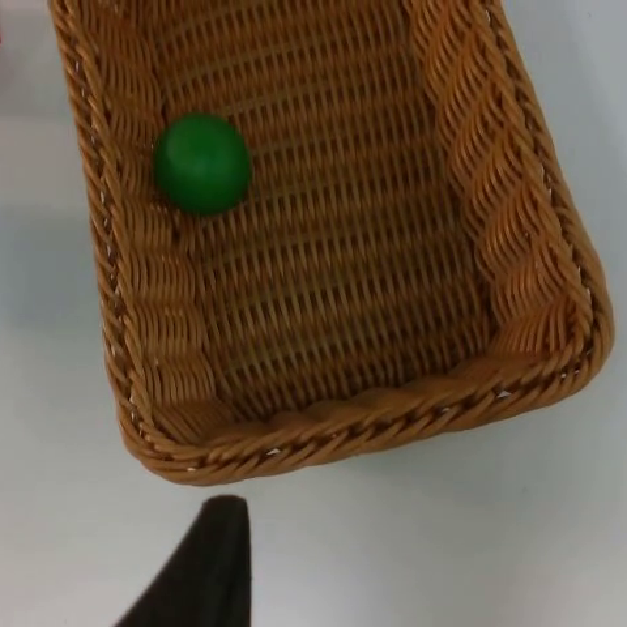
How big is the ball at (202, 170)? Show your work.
Real size ≈ 4.4 cm
Edges: (202, 114), (202, 216)
Apparent size = 216 - 114 = 102 px
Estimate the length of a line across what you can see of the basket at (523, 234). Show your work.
Real size ≈ 18.9 cm
Edges: (94, 248), (562, 174)
Apparent size = √((562 - 94)² + (248 - 174)²) = 474 px
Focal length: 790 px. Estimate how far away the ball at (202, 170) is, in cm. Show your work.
Depth = focal length × real size / apparent size = 790 × 4.4 / 102 = 34.1 cm
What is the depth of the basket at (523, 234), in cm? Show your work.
Depth = focal length × real size / apparent size = 790 × 18.9 / 474 = 31.5 cm
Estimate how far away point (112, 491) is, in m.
0.36
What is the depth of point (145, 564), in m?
0.35
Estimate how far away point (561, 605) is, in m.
0.33
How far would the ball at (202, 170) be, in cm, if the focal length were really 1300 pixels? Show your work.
Depth = focal length × real size / apparent size = 1300 × 4.4 / 102 = 56.1 cm
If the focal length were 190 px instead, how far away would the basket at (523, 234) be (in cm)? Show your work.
Depth = focal length × real size / apparent size = 190 × 18.9 / 474 = 7.6 cm
